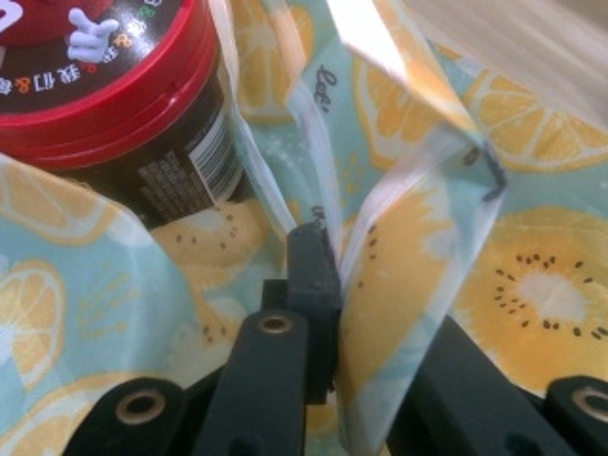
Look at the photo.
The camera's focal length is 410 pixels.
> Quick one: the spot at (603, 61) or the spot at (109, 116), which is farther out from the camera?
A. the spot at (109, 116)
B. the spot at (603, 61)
B
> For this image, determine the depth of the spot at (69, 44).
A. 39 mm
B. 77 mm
B
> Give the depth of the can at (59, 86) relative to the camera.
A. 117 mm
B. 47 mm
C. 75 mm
C
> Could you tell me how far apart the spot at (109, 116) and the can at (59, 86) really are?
10 mm.
